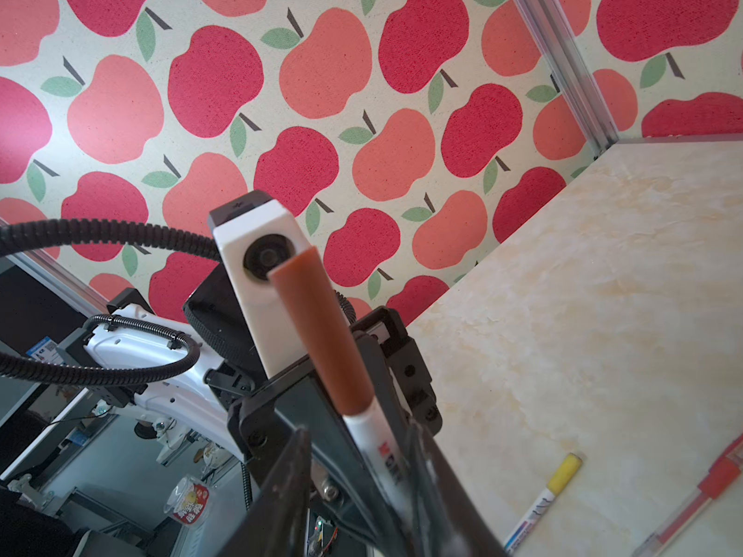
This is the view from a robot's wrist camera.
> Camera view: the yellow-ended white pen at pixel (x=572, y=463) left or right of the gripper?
right
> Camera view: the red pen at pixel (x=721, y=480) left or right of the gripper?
right
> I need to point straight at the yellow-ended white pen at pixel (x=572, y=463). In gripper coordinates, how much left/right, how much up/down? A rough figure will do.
21cm right / 21cm down
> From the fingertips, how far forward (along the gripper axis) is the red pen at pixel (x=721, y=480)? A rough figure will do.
9cm
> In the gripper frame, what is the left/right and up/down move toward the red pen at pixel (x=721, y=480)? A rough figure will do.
28cm right / 16cm down
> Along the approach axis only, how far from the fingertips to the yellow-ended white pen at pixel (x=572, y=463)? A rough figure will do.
13cm
